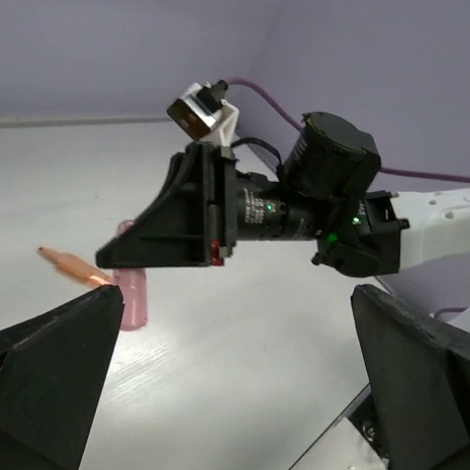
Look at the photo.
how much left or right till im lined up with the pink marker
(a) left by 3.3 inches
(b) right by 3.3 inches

a

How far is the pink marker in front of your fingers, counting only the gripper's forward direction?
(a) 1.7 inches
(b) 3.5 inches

b

